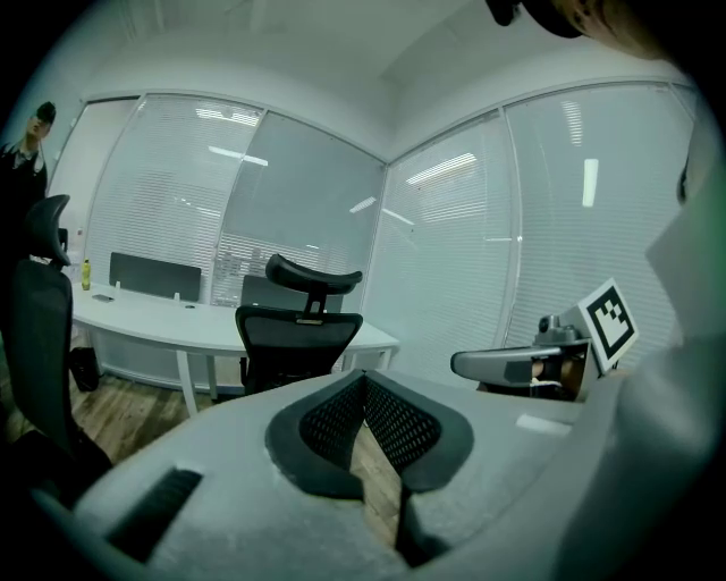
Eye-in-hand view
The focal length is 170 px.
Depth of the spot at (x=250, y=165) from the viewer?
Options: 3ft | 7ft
3ft
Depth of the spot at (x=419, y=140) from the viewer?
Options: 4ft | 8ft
4ft
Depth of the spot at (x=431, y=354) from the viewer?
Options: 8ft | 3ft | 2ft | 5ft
3ft
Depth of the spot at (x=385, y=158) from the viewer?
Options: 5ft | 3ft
5ft
